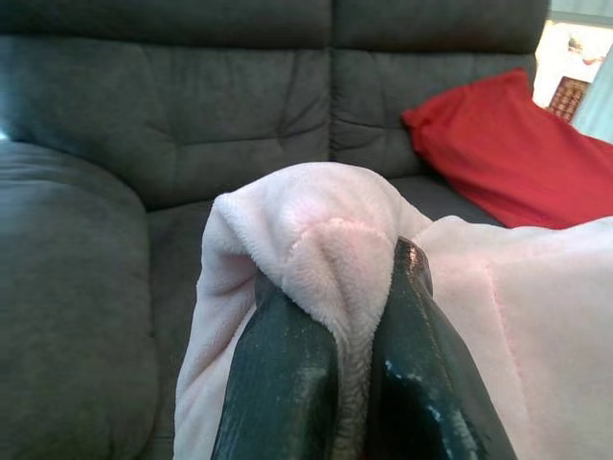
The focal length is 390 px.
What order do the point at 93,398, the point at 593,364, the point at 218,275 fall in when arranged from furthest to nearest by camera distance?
the point at 93,398 → the point at 218,275 → the point at 593,364

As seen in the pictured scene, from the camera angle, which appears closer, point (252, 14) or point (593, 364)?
point (593, 364)

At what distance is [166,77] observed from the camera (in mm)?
774

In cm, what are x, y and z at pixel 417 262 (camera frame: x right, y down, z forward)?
(2.1, 0.7, 7.7)

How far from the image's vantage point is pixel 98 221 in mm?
562

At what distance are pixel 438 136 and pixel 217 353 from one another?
92.1 cm

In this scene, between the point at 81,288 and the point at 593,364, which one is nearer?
the point at 593,364

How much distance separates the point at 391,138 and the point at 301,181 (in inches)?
37.27

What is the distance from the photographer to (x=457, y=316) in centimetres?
9.4

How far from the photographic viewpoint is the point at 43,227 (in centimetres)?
48.5

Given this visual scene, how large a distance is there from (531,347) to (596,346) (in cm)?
1.4

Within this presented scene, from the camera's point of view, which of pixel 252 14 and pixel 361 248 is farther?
pixel 252 14

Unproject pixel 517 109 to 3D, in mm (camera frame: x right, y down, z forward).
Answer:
(516, -291, 965)

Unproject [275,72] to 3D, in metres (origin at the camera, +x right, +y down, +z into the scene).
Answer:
(-0.078, -0.341, 0.859)

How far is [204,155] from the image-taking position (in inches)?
32.23

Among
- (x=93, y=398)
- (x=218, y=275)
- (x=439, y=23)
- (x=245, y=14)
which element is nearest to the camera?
(x=218, y=275)

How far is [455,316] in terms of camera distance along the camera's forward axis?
0.094 metres

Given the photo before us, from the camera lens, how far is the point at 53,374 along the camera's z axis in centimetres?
34.0

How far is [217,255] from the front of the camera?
0.104 m

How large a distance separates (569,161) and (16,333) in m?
1.007

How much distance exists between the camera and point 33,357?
1.116 ft

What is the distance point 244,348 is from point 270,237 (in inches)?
0.78

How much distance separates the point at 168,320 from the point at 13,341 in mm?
200
